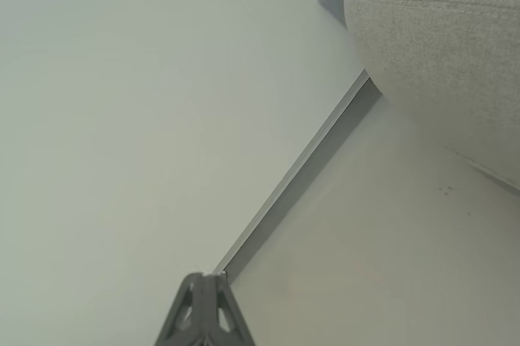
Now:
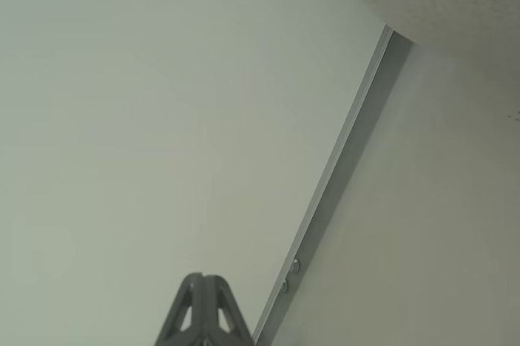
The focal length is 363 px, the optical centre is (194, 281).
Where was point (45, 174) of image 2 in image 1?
out of view
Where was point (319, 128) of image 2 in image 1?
[278, 152]
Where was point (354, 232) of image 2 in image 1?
[284, 258]
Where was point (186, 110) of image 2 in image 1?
[156, 92]
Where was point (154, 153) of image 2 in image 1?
[112, 125]
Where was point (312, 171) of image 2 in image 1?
[261, 191]
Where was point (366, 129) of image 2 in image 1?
[317, 165]
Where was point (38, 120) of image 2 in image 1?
out of view
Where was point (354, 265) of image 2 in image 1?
[277, 289]
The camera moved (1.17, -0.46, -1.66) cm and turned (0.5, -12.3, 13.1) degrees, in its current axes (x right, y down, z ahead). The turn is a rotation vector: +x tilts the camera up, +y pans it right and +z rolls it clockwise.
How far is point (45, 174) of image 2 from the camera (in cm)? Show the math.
In image 1: out of view, so can't triangulate
Estimated depth ~ 66.1 cm
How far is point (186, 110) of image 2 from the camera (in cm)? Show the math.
In image 1: (156, 92)
Lens distortion: small
With the camera's turn undone = (156, 92) rotated by (-0.5, 12.3, -13.1) degrees = (193, 103)
Parallax in x = 193 - 186 = 7 px, too small to triangulate
Estimated depth ~ 64.1 cm
